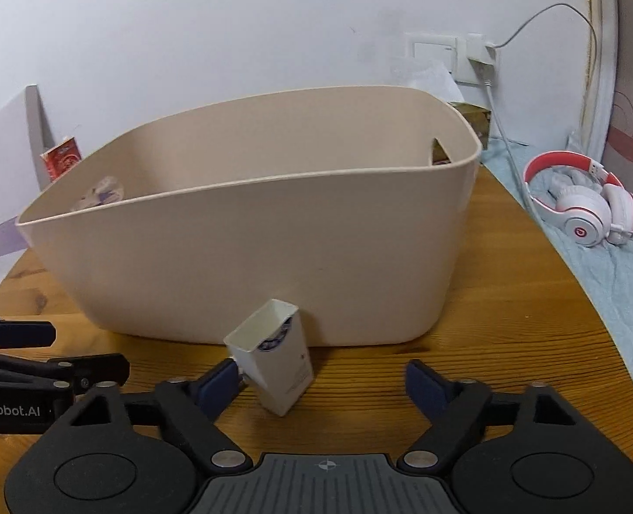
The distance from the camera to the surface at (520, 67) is forty-four centimetres.
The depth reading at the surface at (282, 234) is thirteen centimetres.
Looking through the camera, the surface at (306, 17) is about forty-four centimetres away.
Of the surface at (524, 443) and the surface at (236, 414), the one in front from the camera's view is the surface at (524, 443).
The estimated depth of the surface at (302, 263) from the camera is fourteen centimetres.
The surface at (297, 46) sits forty-seven centimetres from the camera.
